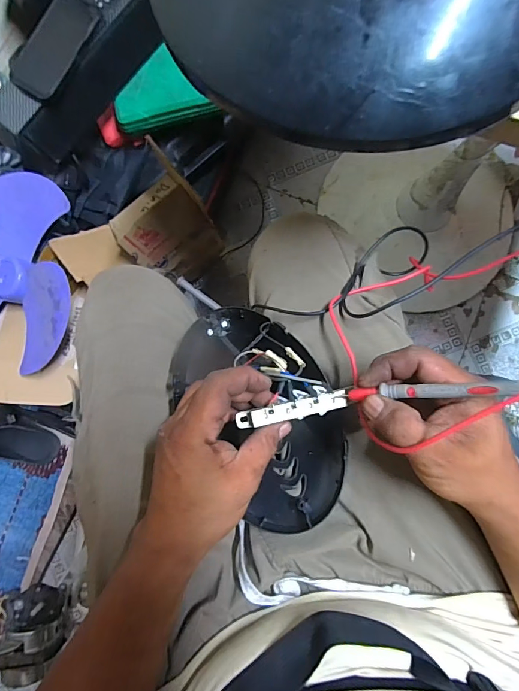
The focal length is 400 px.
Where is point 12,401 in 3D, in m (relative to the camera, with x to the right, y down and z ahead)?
(-0.421, 0.096, 0.676)

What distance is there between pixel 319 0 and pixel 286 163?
2.729 feet

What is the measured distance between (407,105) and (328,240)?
19.3 centimetres

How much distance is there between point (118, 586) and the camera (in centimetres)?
28.6

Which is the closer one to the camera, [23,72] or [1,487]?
[23,72]

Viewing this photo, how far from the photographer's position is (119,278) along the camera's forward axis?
0.440 metres

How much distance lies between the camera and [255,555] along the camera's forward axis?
1.093 ft

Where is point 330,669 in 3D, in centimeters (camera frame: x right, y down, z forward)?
(5.0, 22.6, 27.7)

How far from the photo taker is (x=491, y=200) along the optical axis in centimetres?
97.8

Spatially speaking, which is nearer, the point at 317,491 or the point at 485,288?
the point at 317,491

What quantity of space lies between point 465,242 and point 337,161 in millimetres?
379

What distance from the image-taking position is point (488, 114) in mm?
252

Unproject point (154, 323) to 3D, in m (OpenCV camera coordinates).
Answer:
(-0.108, -0.023, 0.410)

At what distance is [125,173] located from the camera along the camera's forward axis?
808 millimetres

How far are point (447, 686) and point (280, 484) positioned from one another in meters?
0.179

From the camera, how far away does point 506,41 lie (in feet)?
0.761

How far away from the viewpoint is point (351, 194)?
3.255 ft

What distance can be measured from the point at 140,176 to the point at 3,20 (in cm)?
44.3

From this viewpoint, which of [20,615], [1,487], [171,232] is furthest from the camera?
[1,487]

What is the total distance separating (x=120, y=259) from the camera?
2.555 ft

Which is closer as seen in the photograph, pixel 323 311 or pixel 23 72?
pixel 323 311

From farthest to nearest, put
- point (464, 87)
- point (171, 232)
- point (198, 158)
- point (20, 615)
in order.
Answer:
point (198, 158)
point (171, 232)
point (20, 615)
point (464, 87)

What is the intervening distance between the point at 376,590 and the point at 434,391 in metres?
0.179
